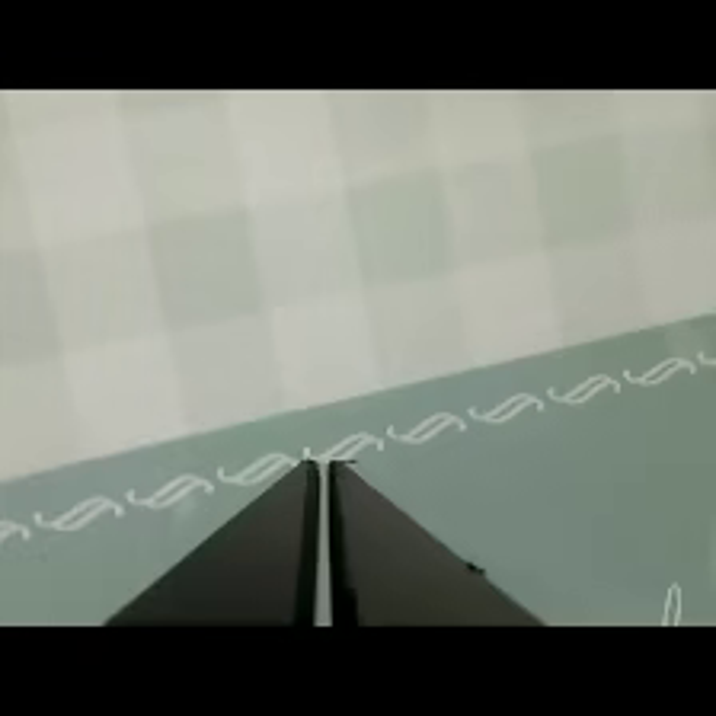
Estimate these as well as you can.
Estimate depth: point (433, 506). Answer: 317 mm
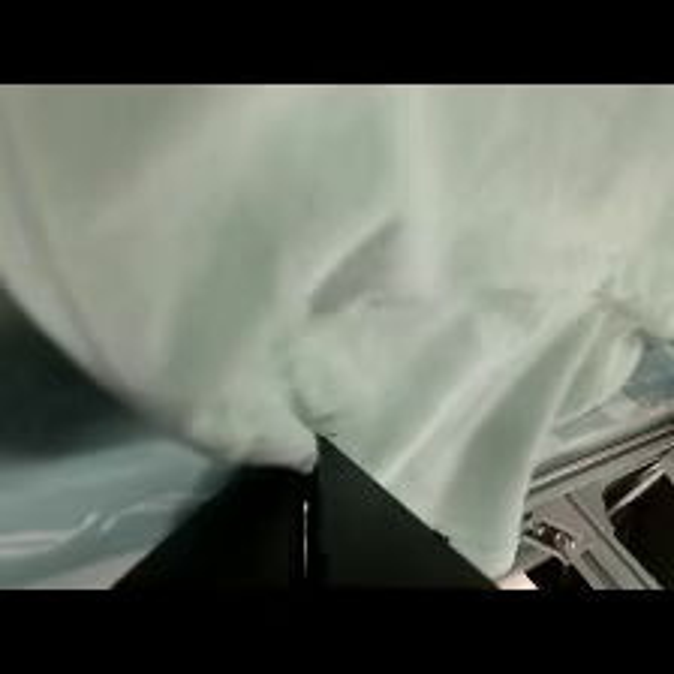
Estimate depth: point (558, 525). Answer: 425 mm
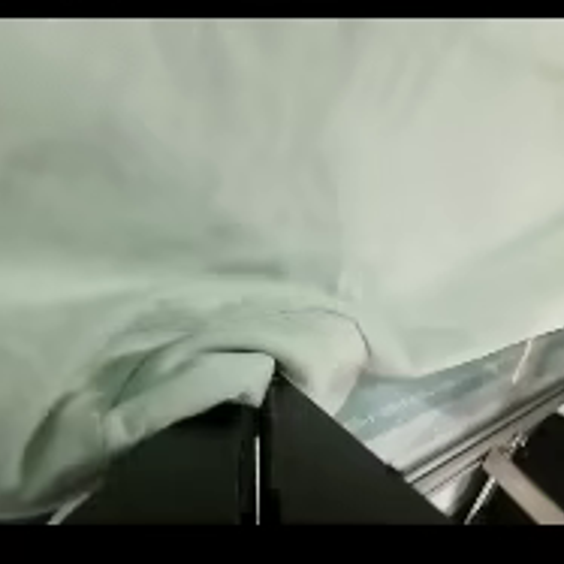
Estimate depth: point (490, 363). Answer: 508 mm
